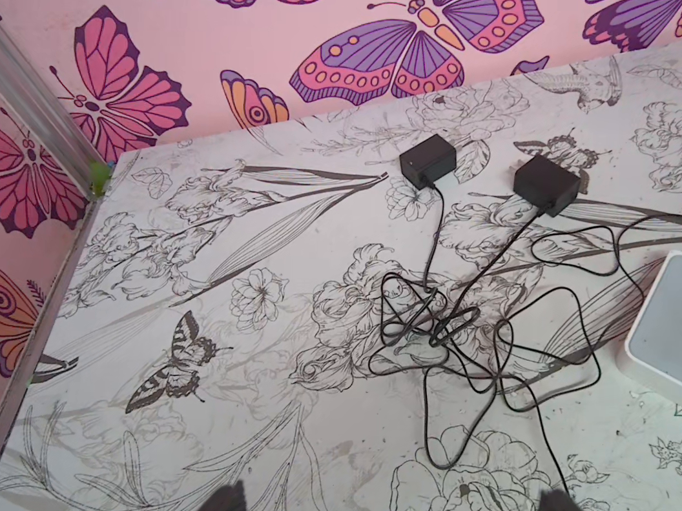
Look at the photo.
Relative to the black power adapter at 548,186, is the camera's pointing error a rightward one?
No
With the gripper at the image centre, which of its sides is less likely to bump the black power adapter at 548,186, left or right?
Left
